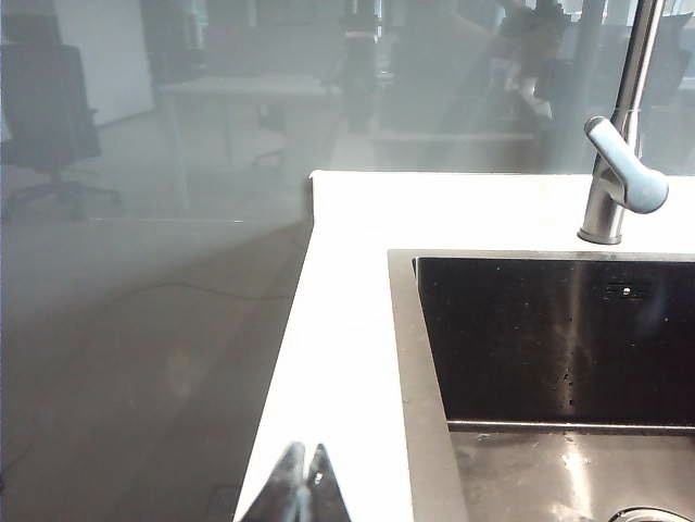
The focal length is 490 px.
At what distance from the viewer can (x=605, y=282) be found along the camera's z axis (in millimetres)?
504

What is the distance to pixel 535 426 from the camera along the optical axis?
1.803ft

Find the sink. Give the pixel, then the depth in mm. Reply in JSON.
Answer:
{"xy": [554, 327], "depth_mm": 522}

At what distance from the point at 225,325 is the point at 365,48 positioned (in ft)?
1.370

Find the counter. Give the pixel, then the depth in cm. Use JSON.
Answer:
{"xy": [348, 327], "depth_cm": 36.5}

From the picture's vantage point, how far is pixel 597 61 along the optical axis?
1.865 ft

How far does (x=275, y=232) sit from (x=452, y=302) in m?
0.266

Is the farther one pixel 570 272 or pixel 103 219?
pixel 103 219

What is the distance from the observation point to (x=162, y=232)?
2.164ft

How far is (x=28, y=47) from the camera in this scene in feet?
1.877

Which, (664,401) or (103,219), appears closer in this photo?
(664,401)

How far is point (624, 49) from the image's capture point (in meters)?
0.562

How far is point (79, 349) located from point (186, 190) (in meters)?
0.306

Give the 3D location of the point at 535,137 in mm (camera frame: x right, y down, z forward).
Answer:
(219, -152, 605)

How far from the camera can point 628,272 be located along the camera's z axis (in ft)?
1.640

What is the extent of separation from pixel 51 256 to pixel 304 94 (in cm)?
41.1

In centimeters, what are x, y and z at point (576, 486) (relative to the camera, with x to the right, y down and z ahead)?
(21.1, 21.5, 47.6)

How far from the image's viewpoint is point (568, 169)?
61.8 centimetres

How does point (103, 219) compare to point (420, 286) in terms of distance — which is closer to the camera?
point (420, 286)
